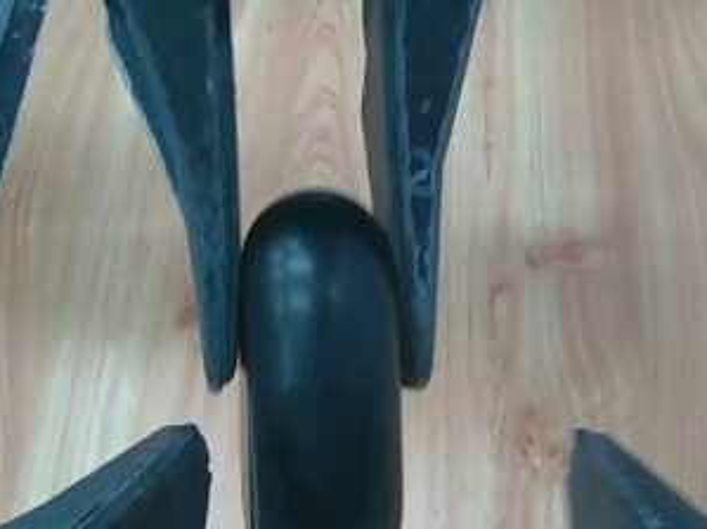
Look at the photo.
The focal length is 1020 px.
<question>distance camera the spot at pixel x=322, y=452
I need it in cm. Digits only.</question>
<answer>14.6</answer>
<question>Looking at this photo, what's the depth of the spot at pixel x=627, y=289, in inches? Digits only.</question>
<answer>17.0</answer>
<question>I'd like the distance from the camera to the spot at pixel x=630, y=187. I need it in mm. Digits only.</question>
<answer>455</answer>
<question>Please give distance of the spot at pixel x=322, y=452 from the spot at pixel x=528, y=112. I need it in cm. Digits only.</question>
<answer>36.7</answer>
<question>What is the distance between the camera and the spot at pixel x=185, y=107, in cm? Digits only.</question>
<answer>14.9</answer>
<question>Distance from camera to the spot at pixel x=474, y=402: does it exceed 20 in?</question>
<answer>No</answer>
